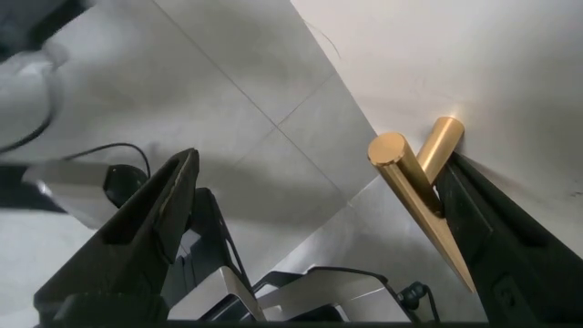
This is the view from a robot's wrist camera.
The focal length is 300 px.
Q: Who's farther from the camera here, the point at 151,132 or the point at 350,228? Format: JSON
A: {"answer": "point at 350,228"}
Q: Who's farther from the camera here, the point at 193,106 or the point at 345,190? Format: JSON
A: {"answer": "point at 345,190"}
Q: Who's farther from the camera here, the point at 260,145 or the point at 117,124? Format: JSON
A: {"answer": "point at 260,145"}
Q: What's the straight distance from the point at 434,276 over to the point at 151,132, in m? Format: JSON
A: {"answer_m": 0.700}
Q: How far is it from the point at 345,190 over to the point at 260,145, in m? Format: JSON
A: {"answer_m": 0.311}
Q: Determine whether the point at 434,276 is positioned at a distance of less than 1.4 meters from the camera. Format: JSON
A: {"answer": true}
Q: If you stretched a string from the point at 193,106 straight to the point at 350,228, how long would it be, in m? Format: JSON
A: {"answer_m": 0.577}
